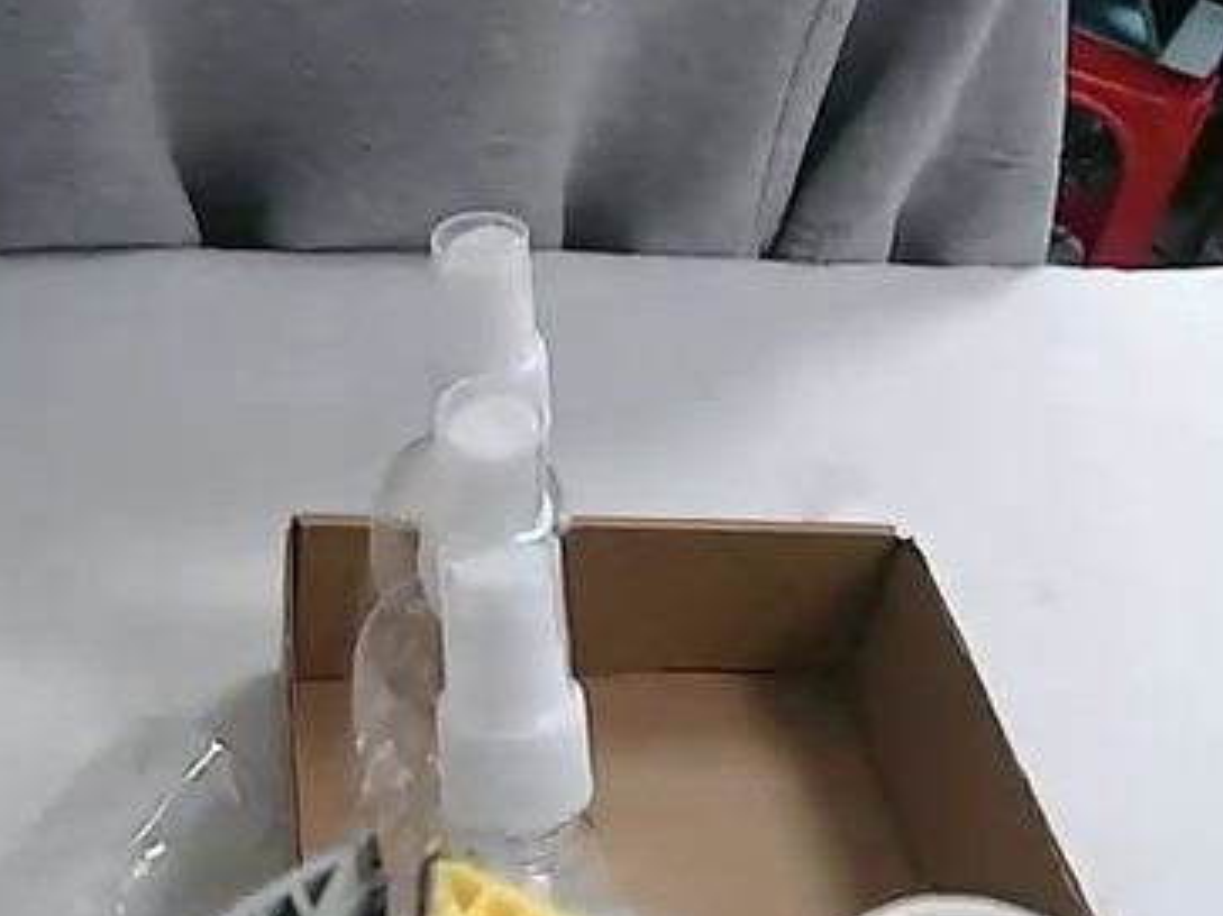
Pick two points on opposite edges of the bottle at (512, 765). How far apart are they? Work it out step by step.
True span ≈ 2.2 cm
Edge pixels: (442, 783), (586, 747)
Apparent span = √((586 - 442)² + (783 - 747)²) = 148 px
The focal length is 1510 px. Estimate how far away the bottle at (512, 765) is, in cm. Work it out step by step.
Distance = focal length · true span / apparent span = 1510 · 2.2 / 148 = 22.4 cm
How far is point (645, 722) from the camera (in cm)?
38.4
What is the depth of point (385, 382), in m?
0.475
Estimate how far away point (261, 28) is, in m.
0.440
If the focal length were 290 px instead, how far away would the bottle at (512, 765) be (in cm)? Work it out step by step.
Distance = focal length · true span / apparent span = 290 · 2.2 / 148 = 4.3 cm
